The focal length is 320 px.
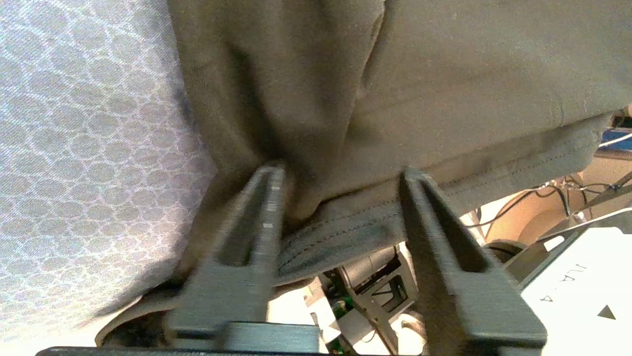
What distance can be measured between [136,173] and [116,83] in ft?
0.093

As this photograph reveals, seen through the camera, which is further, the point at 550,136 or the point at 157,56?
the point at 550,136

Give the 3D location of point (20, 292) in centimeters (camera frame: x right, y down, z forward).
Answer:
(-9.8, 3.6, 10.6)

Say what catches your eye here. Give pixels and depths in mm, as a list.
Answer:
- garment [395,73]: 123 mm

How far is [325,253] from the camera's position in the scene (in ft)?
0.424

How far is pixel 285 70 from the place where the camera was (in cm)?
10.1

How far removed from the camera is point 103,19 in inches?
3.02

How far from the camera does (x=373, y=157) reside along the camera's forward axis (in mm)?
131

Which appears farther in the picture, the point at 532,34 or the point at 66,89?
the point at 532,34

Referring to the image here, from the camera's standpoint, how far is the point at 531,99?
5.93 inches

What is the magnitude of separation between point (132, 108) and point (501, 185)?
0.539 ft

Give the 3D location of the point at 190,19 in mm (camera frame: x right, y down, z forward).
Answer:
(-33, -43, 83)

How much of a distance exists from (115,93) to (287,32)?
0.050m

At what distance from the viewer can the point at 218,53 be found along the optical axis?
92mm

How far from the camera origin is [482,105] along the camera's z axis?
14.3 centimetres

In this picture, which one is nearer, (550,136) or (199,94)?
(199,94)

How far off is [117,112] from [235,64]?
35 millimetres

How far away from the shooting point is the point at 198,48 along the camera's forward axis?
88 millimetres
